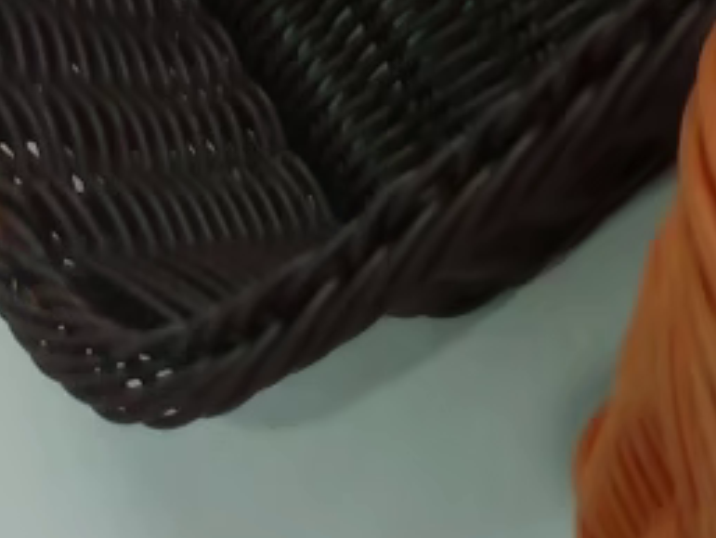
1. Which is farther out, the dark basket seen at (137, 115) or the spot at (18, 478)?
The spot at (18, 478).
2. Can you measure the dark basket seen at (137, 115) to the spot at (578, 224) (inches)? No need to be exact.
4 inches.
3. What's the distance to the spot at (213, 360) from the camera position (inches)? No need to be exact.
12 inches.
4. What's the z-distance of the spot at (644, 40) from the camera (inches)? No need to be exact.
10 inches.
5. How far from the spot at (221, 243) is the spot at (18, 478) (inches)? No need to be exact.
5 inches.
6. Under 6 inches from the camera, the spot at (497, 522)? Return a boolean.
False
